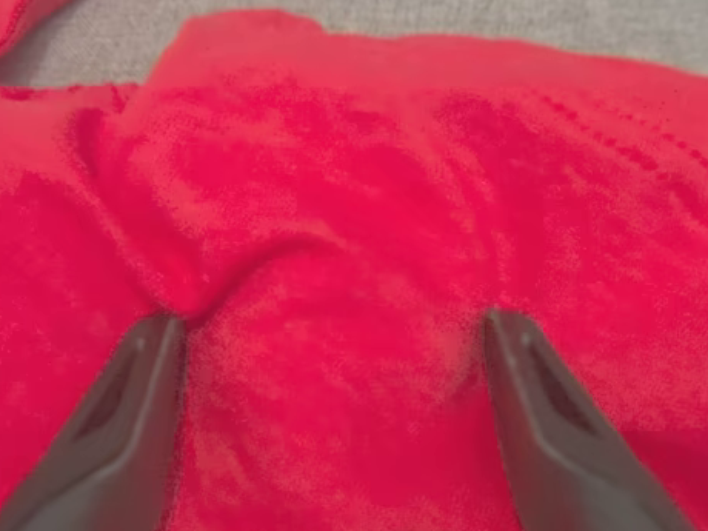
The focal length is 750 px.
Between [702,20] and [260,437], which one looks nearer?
[260,437]

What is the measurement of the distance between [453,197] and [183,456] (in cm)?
4.9

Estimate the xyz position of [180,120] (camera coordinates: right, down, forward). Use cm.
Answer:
(-2.5, -2.1, 10.9)

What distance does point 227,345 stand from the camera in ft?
0.319

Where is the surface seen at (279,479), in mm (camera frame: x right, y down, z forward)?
(-9, 26, 91)

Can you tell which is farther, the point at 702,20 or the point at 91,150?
the point at 702,20

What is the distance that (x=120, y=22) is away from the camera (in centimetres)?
16.3

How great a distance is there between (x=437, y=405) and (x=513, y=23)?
0.088 meters

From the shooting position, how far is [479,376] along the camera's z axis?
97 mm

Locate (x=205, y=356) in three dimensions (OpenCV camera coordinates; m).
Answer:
(-0.019, 0.012, 0.098)

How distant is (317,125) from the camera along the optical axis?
0.351ft

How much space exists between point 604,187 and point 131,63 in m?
0.101

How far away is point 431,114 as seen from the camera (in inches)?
4.20

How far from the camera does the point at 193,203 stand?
0.336 feet

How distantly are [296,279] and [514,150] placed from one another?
35 millimetres

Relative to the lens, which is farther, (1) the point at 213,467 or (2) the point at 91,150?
(2) the point at 91,150

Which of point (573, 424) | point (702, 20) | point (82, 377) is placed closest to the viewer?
point (573, 424)

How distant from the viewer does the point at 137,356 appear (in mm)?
88

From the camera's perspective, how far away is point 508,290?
0.101 meters

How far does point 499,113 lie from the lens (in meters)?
0.106

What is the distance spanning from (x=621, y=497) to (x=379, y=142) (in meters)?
0.056

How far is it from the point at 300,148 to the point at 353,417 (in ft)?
0.125

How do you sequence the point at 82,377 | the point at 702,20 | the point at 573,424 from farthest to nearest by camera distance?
1. the point at 702,20
2. the point at 82,377
3. the point at 573,424
